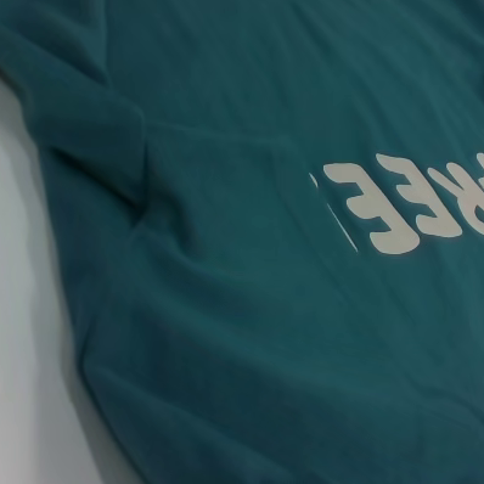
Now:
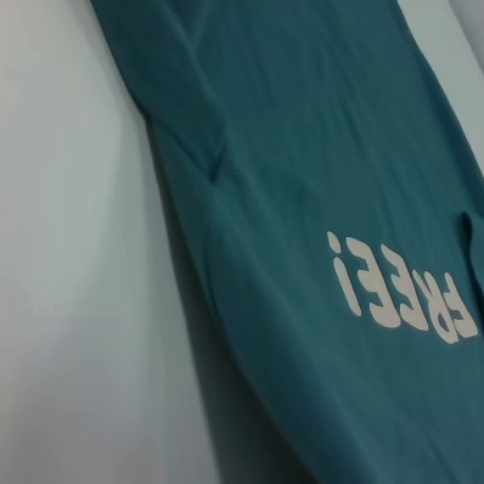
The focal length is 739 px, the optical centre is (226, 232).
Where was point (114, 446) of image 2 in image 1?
out of view
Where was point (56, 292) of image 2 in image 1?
out of view
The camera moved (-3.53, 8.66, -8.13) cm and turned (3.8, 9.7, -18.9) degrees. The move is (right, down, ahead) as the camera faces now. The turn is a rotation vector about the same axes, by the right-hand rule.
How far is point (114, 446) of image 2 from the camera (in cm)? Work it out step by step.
In image 1: out of view, so can't triangulate
Estimated depth ≈ 21.8 cm
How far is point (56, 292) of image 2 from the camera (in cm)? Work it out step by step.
In image 1: out of view, so can't triangulate
Estimated depth ≈ 22.9 cm
